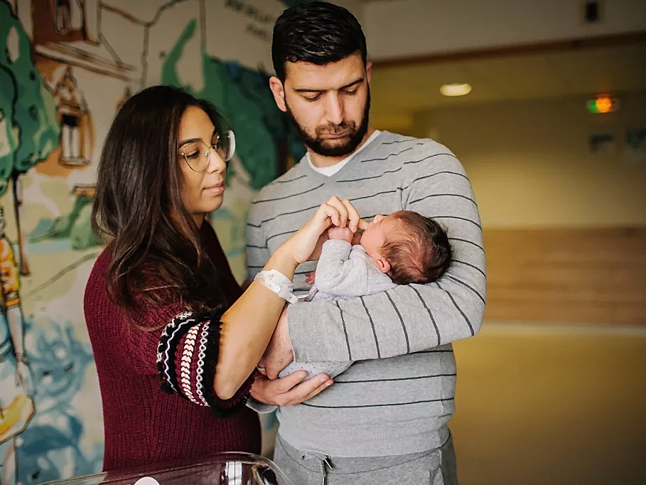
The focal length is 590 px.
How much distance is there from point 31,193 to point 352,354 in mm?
1149

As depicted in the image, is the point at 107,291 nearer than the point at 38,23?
Yes

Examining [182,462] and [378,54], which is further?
[378,54]

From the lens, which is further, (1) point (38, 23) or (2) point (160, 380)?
(1) point (38, 23)

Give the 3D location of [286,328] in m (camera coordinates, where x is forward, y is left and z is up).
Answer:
(1.17, 0.07, -0.17)

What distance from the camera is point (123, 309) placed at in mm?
1180

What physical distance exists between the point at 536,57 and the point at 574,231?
270 cm

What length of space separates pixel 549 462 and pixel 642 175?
359 cm

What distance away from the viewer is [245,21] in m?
2.94

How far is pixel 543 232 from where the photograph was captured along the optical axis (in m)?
6.22

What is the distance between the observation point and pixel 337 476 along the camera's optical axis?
4.34 ft

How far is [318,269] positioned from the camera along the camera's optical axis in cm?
124

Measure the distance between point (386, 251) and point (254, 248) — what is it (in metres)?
0.50

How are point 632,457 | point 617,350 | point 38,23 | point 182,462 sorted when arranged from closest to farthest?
1. point 182,462
2. point 38,23
3. point 632,457
4. point 617,350

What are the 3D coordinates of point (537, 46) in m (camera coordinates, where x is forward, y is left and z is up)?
(3.52, -1.29, 1.18)

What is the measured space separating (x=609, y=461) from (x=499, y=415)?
2.68 feet

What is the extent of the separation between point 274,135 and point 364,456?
2183 millimetres

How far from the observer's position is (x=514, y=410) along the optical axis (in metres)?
4.10

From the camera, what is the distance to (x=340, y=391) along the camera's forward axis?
1.33 meters

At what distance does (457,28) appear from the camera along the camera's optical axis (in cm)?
365

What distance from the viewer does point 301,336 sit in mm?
1108

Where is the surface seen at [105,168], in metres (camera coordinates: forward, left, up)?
(1.35, 0.50, 0.17)

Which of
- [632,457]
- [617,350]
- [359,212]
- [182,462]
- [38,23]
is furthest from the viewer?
[617,350]
